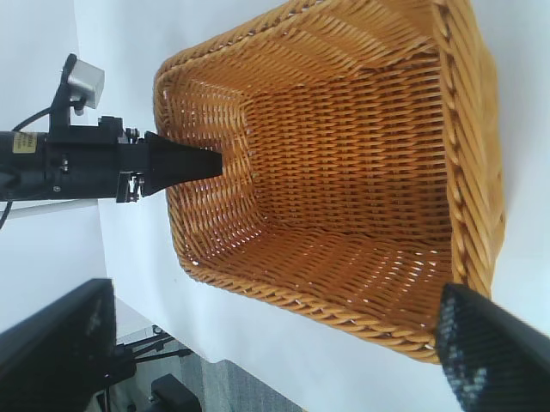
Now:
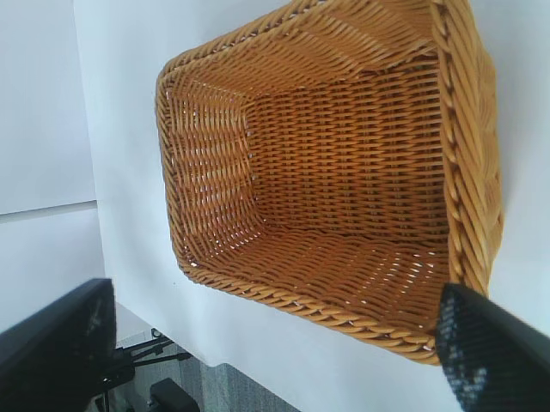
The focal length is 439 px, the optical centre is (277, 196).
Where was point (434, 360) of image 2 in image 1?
[435, 360]
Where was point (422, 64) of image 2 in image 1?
[422, 62]
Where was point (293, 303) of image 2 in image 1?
[295, 301]
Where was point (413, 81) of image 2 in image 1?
[414, 78]
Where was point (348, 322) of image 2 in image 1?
[350, 320]
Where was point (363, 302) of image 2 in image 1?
[365, 301]
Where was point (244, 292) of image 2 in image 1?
[245, 290]
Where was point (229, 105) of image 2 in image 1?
[227, 103]
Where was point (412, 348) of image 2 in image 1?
[414, 347]
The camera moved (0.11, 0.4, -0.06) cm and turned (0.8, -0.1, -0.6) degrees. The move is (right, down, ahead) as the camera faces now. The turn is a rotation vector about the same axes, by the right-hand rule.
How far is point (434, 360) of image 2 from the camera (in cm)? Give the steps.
Same point in image 1: (435, 360)
Lens distortion: small
Corrected for the turn = (435, 360) rotated by (-0.8, 0.1, 0.6) degrees = (435, 369)
Shift in y = 369 - 360 = 9 px, too small to triangulate
Depth by eye: about 20.5 cm
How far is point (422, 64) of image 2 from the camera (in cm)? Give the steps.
Same point in image 1: (422, 62)
Lens distortion: small
Corrected for the turn = (422, 62) rotated by (-0.8, 0.1, 0.6) degrees = (424, 70)
Shift in y = 70 - 64 = 6 px, too small to triangulate
Depth by eye: about 28.2 cm
